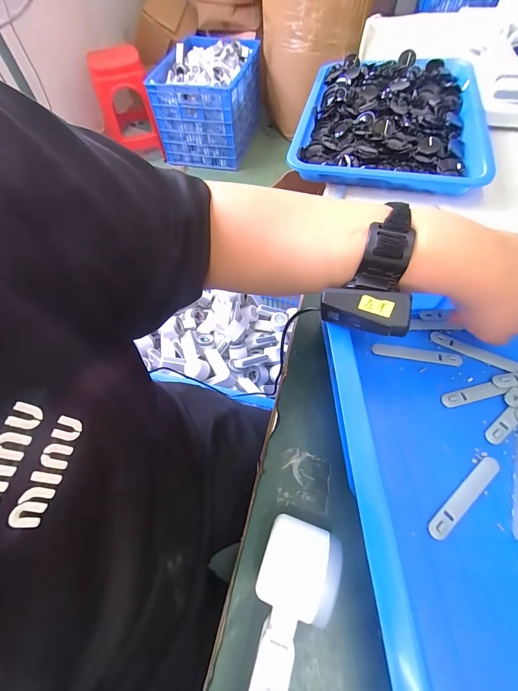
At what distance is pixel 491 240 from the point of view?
0.219 meters

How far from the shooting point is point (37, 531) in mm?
179

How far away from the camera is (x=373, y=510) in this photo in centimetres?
27.5

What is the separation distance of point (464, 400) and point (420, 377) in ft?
0.151

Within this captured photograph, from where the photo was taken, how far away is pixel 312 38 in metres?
1.578

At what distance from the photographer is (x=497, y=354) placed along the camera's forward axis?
13.04 inches

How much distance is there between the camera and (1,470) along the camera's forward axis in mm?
165

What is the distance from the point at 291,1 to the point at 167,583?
7.586 ft

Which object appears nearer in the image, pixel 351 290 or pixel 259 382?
pixel 351 290

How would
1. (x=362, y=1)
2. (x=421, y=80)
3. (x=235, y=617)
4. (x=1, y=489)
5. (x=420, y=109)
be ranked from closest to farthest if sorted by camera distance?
(x=1, y=489), (x=235, y=617), (x=420, y=109), (x=421, y=80), (x=362, y=1)

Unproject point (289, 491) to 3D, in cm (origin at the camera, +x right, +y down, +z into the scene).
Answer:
(2.9, 13.9, 28.5)

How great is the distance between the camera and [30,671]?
0.639 ft

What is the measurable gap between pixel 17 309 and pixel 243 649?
0.956 feet

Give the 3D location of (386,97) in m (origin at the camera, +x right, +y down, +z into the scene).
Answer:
(0.257, -0.498, 0.600)

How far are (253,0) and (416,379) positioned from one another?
2616 mm

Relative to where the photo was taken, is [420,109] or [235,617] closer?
[235,617]

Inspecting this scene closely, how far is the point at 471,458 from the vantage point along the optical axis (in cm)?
28.4

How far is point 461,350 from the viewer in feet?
1.112

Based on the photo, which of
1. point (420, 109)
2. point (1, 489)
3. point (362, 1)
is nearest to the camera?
point (1, 489)

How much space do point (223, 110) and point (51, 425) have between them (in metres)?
1.951

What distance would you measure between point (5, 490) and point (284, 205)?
0.295 metres

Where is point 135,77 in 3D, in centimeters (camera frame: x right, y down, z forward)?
(-64.9, -141.2, 157.5)
